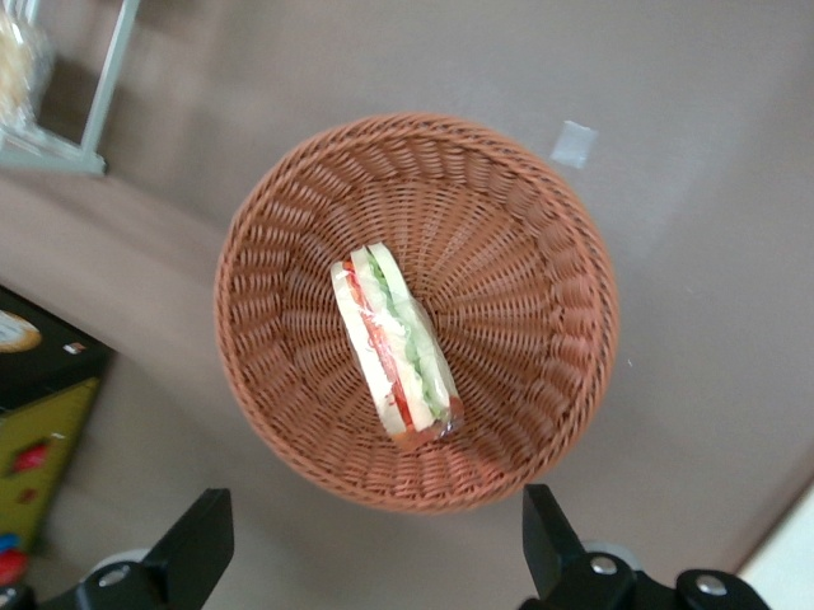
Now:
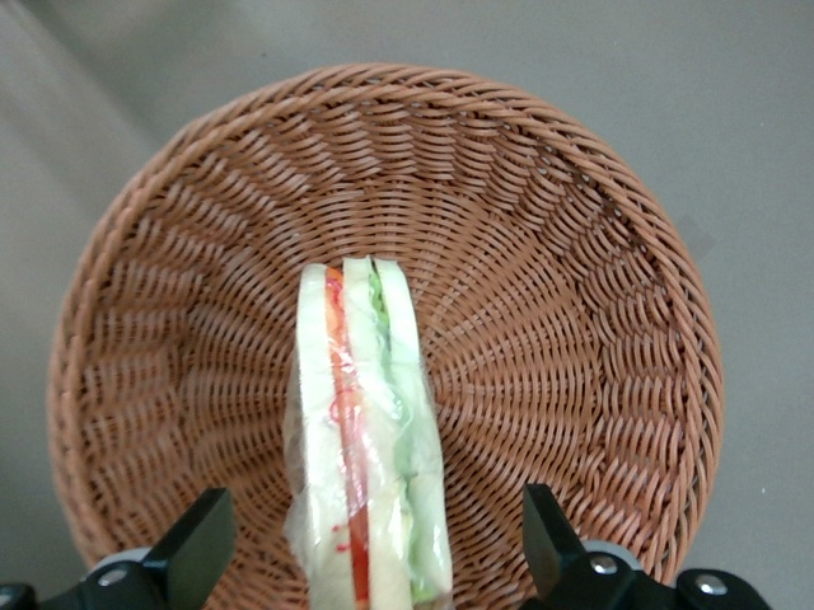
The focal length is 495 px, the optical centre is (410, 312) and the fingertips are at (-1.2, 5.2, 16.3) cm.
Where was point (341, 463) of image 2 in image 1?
[380, 365]
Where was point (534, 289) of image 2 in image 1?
[505, 244]
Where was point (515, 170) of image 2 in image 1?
[482, 170]
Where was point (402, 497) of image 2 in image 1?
[414, 371]
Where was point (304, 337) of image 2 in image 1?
[342, 308]
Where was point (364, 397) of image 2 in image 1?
[383, 329]
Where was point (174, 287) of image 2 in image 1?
[275, 261]
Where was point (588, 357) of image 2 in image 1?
[543, 291]
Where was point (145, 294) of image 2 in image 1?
[259, 266]
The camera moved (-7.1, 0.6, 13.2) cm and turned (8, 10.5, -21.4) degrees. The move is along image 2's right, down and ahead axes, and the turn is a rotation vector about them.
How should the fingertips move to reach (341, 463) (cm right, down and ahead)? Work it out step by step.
In image 1: (380, 365)
Lens distortion: small
With the camera's turn undone = (380, 365) rotated by (-8, -10.5, 21.4) degrees = (255, 405)
Parallax in x = 255 - 341 = -86 px
Pixels from centre = 255 - 410 = -155 px
Depth = (focal length × move right - pixels from centre × move ahead) / parallax = (495 × (-7.1) - (-155) × 13.2) / (-86) = (-3514.5 - (-2046)) / (-86) = -1468.5 / (-86) = 17.1 cm
Right of the camera = (x - centre x) × depth / focal length = (341 - 410) × 17.1 / 495 = -2.4 cm
Down from the camera = (y - centre y) × depth / focal length = (463 - 312) × 17.1 / 495 = 5.2 cm
From the fingertips = (right, down, depth) - fingertips = (-2.4, 5.2, 17.1) - (-1.2, 5.2, 16.3) = (-1.2, 0.0, 0.8) cm
Between the fingers? maybe
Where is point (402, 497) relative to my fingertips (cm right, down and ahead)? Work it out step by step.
In image 1: (414, 371)
Lens distortion: small
With the camera's turn undone = (414, 371) rotated by (-8, -10.5, 21.4) degrees = (287, 423)
Parallax in x = 287 - 402 = -115 px
Pixels from centre = 287 - 410 = -123 px
Depth = (focal length × move right - pixels from centre × move ahead) / parallax = (495 × (-7.1) - (-123) × 13.2) / (-115) = (-3514.5 - (-1623.6)) / (-115) = -1890.9 / (-115) = 16.4 cm
Right of the camera = (x - centre x) × depth / focal length = (402 - 410) × 16.4 / 495 = -0.3 cm
Down from the camera = (y - centre y) × depth / focal length = (497 - 312) × 16.4 / 495 = 6.1 cm
From the fingertips = (right, down, depth) - fingertips = (-0.3, 6.1, 16.4) - (-1.2, 5.2, 16.3) = (0.9, 0.9, 0.1) cm
Between the fingers? yes
